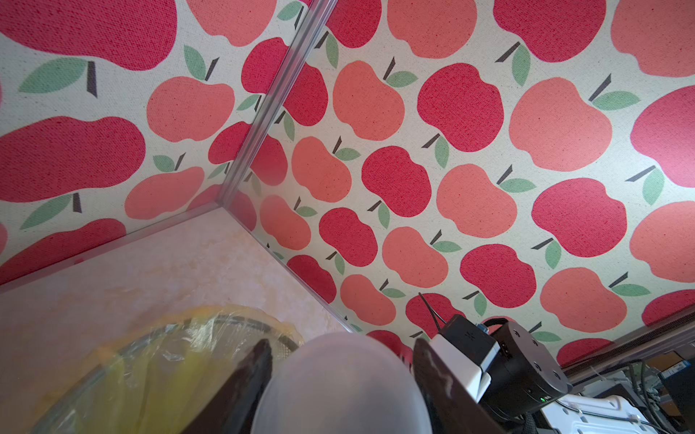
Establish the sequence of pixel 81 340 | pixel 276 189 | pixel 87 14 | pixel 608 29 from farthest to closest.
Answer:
pixel 276 189 → pixel 608 29 → pixel 81 340 → pixel 87 14

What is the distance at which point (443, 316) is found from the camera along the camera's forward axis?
2.276 ft

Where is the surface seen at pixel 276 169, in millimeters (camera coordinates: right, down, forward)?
(-195, -118, 712)

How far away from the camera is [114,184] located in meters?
0.43

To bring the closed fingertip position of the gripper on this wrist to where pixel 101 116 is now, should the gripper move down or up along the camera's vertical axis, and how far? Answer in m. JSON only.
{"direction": "up", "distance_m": 0.179}

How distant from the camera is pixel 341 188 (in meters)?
0.67

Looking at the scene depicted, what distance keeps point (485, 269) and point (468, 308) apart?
12.1cm

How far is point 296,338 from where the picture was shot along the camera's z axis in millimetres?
275

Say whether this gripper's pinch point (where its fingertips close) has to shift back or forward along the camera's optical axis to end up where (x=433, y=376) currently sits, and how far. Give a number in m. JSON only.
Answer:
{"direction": "back", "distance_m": 0.020}

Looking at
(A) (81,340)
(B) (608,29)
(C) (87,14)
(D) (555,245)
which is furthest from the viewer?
(D) (555,245)

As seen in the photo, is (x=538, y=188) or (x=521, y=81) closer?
(x=521, y=81)

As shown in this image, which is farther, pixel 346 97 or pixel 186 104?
pixel 346 97

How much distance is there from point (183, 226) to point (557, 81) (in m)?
0.87

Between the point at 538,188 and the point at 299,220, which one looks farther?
the point at 299,220

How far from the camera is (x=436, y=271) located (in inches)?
25.90

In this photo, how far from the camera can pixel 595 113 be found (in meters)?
0.47

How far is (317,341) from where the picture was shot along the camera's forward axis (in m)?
0.09

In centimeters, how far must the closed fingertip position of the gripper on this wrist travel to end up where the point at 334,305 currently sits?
73.9

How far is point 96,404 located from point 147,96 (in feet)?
1.28

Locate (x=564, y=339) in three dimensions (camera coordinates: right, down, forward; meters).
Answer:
(0.571, 0.305, 0.623)

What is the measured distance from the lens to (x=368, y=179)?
2.091 feet

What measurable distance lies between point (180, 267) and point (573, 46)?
882 mm

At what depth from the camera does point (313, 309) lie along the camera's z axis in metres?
0.69

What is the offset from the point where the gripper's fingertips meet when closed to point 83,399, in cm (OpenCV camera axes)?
(-16.8, 6.3, 6.2)

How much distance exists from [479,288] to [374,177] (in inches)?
15.35

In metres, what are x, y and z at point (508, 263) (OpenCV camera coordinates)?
(0.409, 0.118, 0.599)

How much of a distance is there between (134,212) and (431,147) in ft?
2.18
